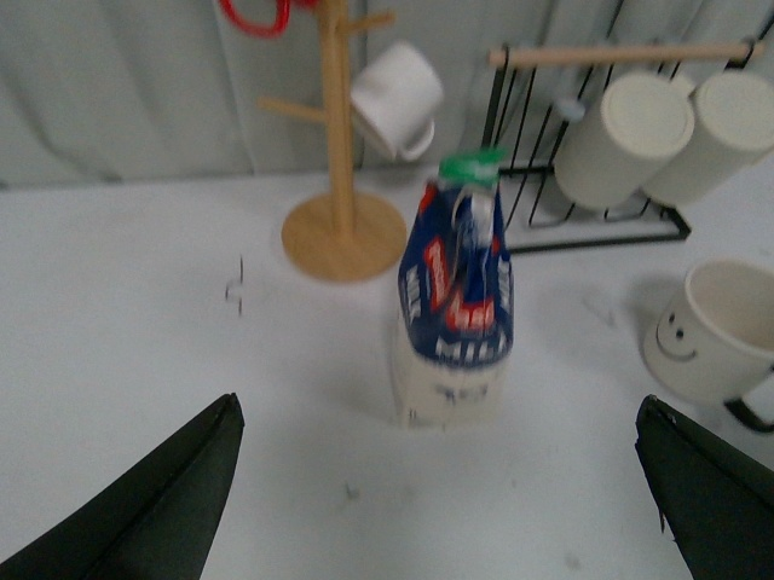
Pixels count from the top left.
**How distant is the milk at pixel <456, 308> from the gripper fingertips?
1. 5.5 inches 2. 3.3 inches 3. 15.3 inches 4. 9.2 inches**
1. 5.5 inches

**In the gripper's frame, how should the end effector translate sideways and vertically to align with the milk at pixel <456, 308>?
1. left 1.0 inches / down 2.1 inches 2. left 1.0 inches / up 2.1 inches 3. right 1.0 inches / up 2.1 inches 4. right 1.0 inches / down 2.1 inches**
4. right 1.0 inches / down 2.1 inches

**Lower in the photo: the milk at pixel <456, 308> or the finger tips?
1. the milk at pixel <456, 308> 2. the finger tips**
2. the finger tips

